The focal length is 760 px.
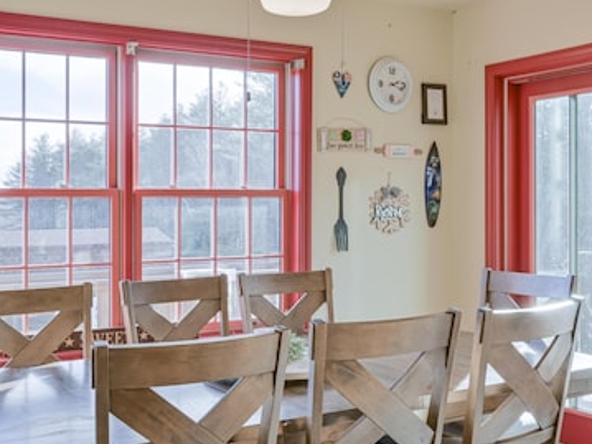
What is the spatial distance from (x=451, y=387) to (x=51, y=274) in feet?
6.69

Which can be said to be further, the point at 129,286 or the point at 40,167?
the point at 40,167

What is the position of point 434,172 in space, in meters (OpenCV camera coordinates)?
(0.83, -0.29, 4.60)

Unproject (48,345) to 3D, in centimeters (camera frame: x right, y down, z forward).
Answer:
(-89, 44, 270)

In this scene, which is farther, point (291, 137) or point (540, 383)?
point (291, 137)

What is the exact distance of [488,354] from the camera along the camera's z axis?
2.11 metres

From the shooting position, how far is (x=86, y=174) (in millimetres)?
3646

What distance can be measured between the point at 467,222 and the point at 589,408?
123cm

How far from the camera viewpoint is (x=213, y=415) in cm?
173

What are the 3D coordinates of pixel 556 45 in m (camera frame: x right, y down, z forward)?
(1.36, -0.92, 4.05)

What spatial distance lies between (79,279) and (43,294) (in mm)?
910

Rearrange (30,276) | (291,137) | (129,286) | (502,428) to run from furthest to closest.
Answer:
(291,137), (30,276), (129,286), (502,428)

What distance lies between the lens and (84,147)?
3.65 m

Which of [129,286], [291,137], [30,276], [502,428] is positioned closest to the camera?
[502,428]

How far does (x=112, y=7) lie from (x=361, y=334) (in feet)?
7.87

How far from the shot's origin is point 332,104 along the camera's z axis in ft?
13.9

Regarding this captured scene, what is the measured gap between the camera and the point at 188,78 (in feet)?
12.9

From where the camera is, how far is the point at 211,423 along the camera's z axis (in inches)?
68.1

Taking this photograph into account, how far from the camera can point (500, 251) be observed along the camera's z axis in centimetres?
441

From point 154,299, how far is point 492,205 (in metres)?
2.30

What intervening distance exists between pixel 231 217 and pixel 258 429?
2.20m

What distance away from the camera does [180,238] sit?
3.87 metres

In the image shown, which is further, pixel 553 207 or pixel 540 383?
pixel 553 207
